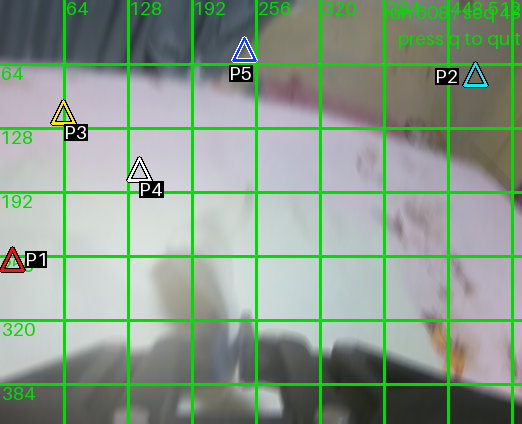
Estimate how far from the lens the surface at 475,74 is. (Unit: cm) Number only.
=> 188.2
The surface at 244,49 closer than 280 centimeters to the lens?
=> yes
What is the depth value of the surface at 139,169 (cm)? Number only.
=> 23.2
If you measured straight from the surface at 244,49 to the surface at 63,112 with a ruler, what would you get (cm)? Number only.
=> 130.2
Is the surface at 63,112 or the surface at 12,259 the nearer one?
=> surface at 12,259
